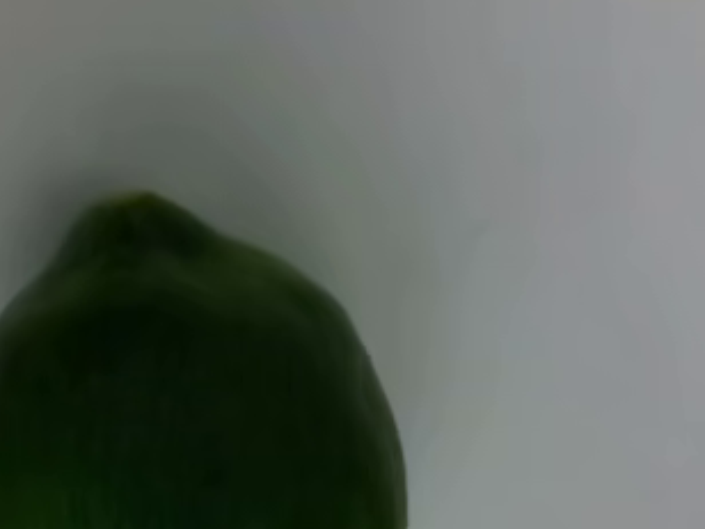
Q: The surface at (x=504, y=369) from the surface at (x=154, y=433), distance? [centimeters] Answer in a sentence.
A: The actual distance between the surface at (x=504, y=369) and the surface at (x=154, y=433) is close to 8.3 cm.
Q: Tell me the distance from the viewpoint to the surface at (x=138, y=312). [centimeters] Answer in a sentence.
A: Looking through the camera, the surface at (x=138, y=312) is about 16.1 cm away.
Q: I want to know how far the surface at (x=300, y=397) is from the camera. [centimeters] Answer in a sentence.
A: The surface at (x=300, y=397) lies at roughly 16.4 cm from the camera.
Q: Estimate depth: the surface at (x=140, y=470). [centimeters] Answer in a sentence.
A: In camera coordinates, the surface at (x=140, y=470) has a depth of 15.3 cm.
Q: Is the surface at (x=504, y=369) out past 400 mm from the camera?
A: no
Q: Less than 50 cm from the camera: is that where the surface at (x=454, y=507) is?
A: yes
